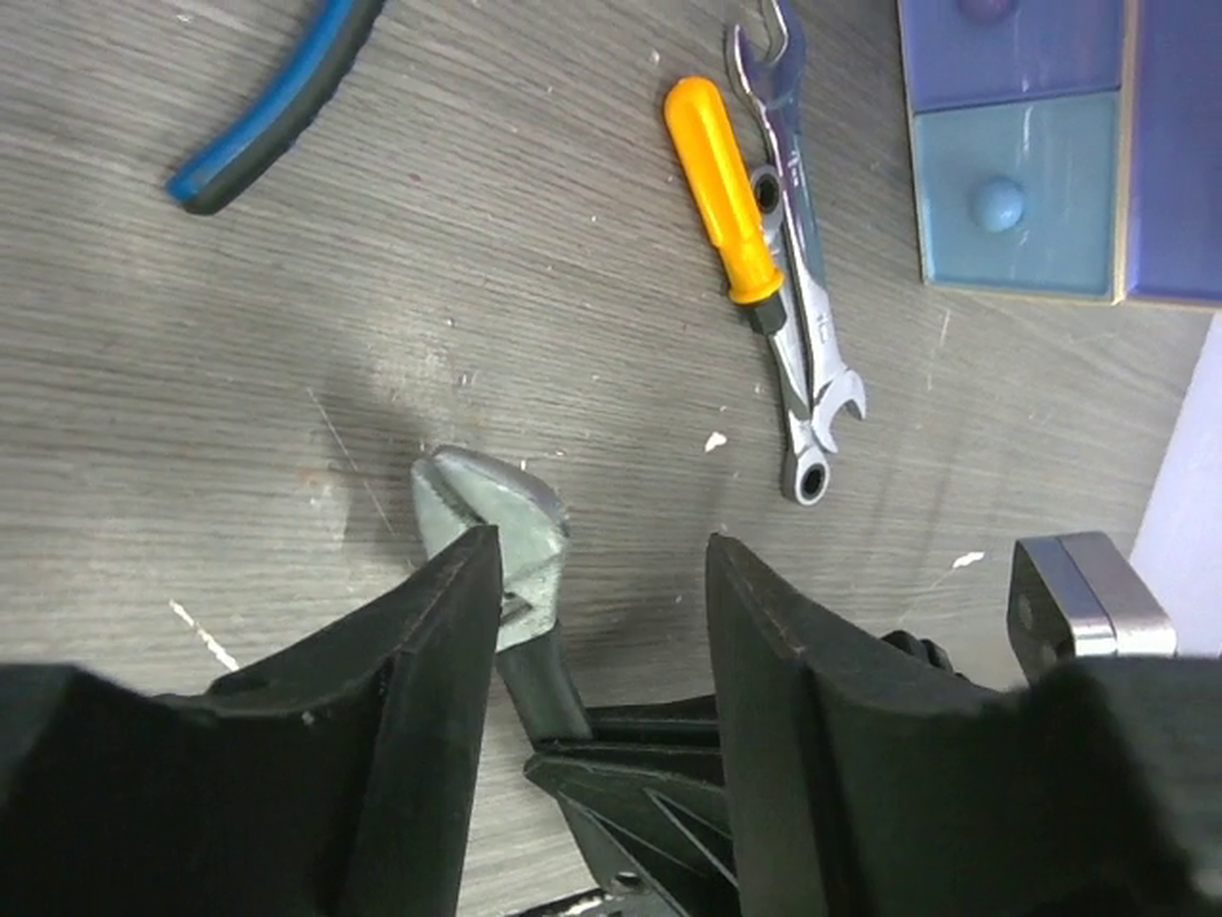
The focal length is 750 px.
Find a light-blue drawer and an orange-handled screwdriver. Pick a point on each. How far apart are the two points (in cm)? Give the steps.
Light-blue drawer: at (1012, 191), depth ≈ 28.3 cm
Orange-handled screwdriver: at (722, 186), depth ≈ 23.7 cm
Difference in the image plane ≈ 11.9 cm
Depth difference = 28.3 - 23.7 = 4.6 cm
Straight-line distance = √(difference in the image plane² + depth difference²) = √(11.9² + 4.6²) = 12.8 cm
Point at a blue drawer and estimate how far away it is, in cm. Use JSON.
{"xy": [1003, 48], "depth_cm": 26.3}
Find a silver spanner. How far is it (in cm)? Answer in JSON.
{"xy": [820, 348], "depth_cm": 29.8}
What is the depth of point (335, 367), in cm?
19.3
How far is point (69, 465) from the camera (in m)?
0.164
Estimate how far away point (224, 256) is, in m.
0.172
